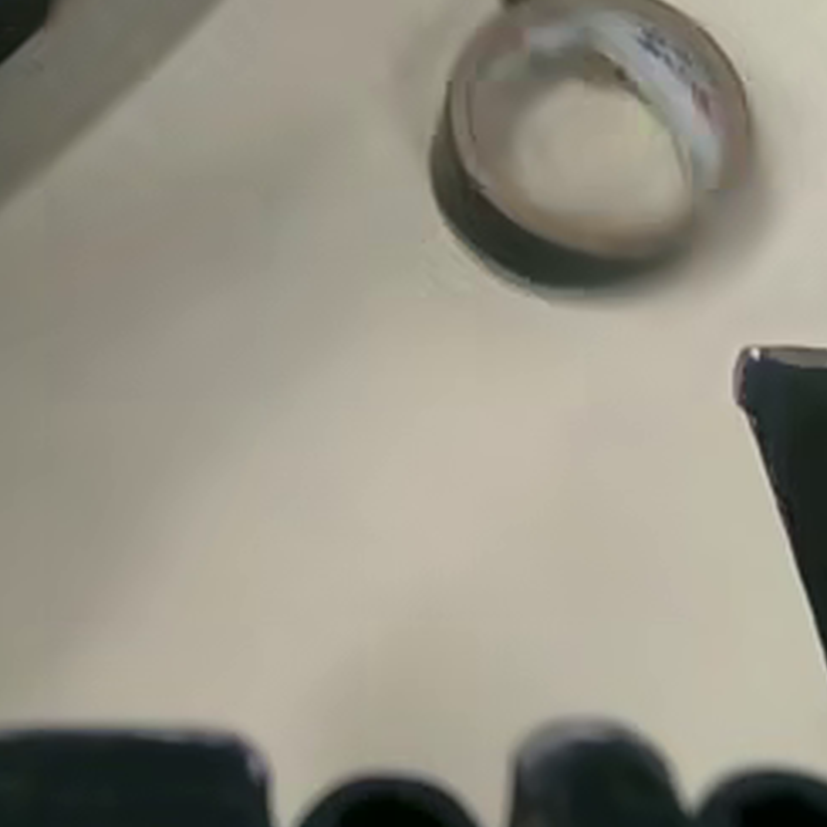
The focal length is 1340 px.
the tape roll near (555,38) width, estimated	5.0 centimeters
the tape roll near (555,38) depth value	23.3 centimeters
